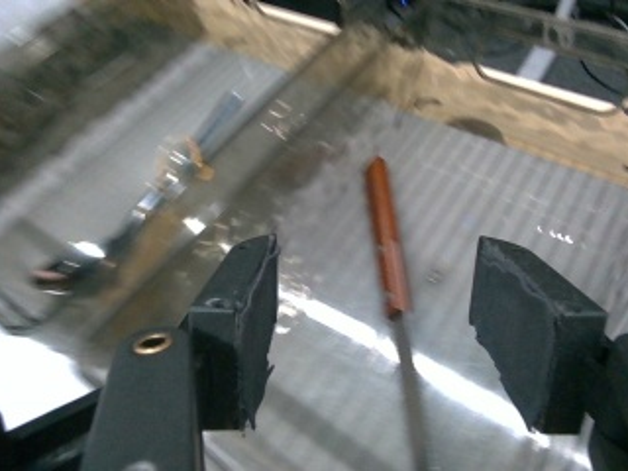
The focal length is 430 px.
Range to the spot at pixel <540, 401>? Answer: 72 mm
the camera and the spot at pixel <173, 220> less than 100 mm apart? Reply YES or NO. Answer: NO
Find out if the spot at pixel <210, 175> is farther than 300 mm from the camera
Reply YES or NO. Answer: NO
Find the distance between the spot at pixel <395, 279> and the camera. Answer: 220 mm
What's the depth of the spot at pixel <393, 67> in this frame? Answer: 243 mm
Straight-line distance, the spot at pixel <356, 169> to the spot at pixel <393, 67>? Answer: 63 mm
How far does the camera sit from the spot at pixel <426, 77>? Answer: 279 mm
The spot at pixel <426, 77> is how far from the spot at pixel <395, 279>? Answer: 145 mm
